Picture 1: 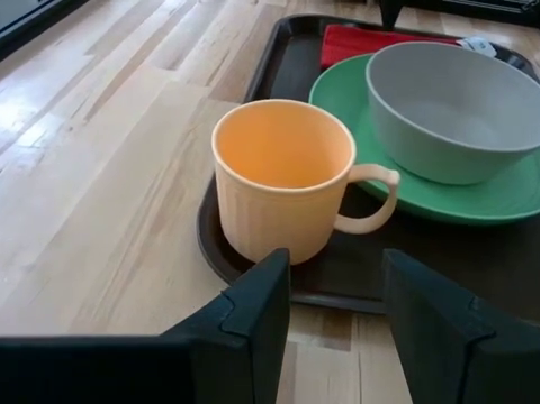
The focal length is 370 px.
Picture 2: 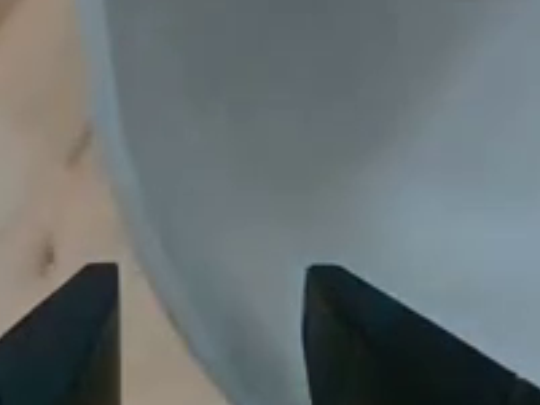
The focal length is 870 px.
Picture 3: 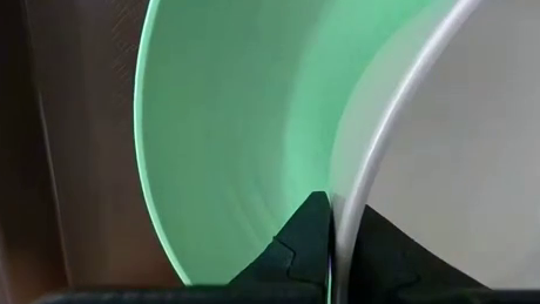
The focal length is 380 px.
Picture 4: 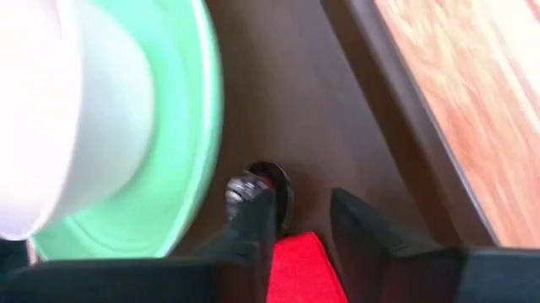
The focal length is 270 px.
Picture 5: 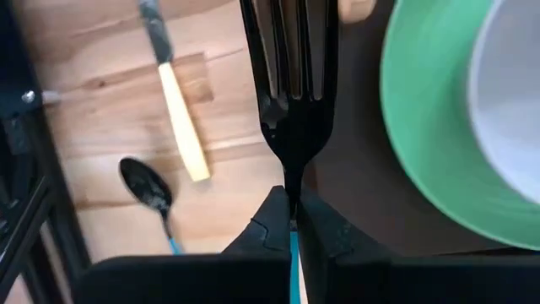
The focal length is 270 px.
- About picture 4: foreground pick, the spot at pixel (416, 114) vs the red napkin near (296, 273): the spot at pixel (416, 114)
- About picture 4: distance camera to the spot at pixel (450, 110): 12.0 centimeters
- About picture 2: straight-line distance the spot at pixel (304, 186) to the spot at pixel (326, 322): 5.5 centimeters
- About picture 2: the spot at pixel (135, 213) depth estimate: 9.8 centimeters
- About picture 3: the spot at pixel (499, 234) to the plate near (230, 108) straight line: 11.4 centimeters
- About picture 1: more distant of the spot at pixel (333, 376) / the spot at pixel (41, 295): the spot at pixel (41, 295)
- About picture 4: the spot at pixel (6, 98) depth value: 22.1 centimeters
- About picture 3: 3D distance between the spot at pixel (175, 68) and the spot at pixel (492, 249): 13.3 centimeters
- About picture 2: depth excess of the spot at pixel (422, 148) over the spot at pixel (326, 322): 6.5 centimeters
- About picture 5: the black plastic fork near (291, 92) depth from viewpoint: 10.4 centimeters
